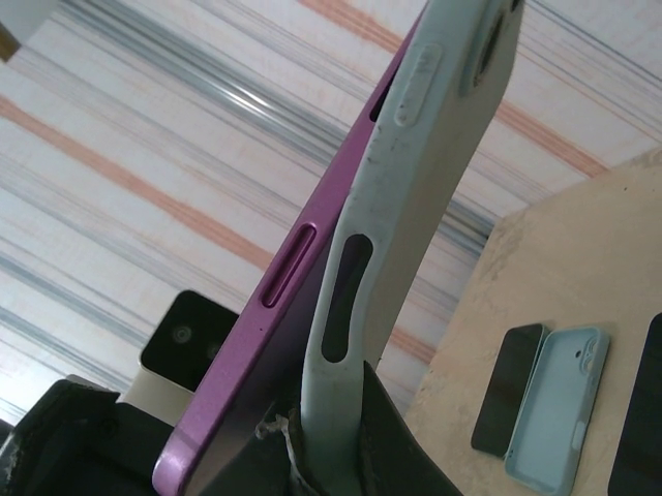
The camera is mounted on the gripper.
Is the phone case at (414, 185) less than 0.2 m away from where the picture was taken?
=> Yes
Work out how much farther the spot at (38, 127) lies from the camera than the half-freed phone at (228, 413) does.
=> 0.646 m
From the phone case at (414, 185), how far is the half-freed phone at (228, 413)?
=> 0.063 m
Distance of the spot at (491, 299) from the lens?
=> 0.605 m
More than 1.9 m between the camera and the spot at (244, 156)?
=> No
